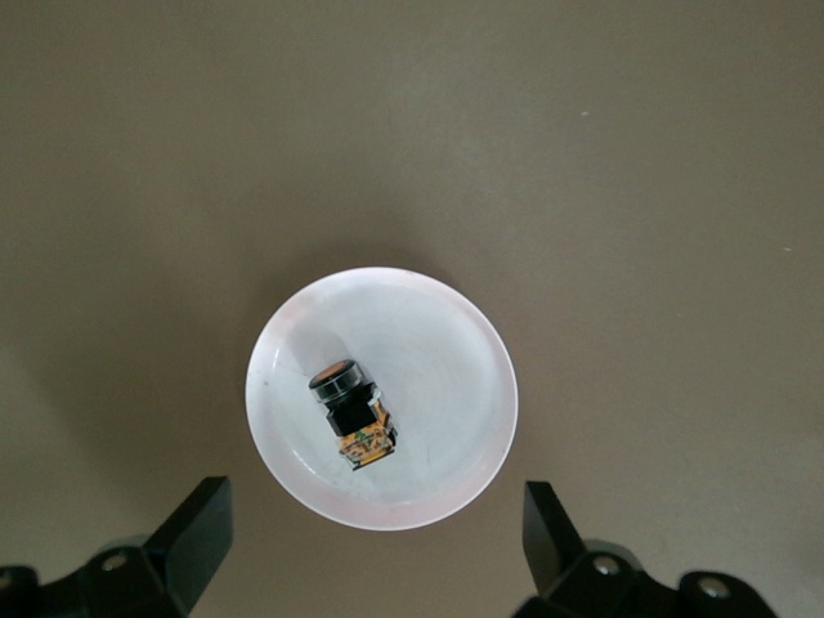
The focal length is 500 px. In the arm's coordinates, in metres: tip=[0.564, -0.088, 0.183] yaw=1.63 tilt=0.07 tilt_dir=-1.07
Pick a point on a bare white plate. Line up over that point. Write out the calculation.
Bare white plate: pixel (435, 359)
Spot straight below the gripper: (412, 359)
Gap right in the image: about 0.016 m
Gap up in the image: about 0.000 m
Image right, in the arm's axes = (cos(yaw), sin(yaw)) = (cos(1.63), sin(1.63)) = (-0.059, 0.998)
Image up, in the arm's axes = (-sin(yaw), cos(yaw)) = (-0.998, -0.059)
Move = gap right * image right + gap up * image up = 0.016 * (-0.059, 0.998) + 0.000 * (-0.998, -0.059) = (-0.001, 0.016) m
New position = tip + move = (0.564, -0.088) + (-0.001, 0.016) = (0.563, -0.072) m
Length of the move = sqrt((-0.001)^2 + 0.016^2) = 0.016 m
Lined up before moving (within 0.02 m)? 0.016 < 0.02, so yes
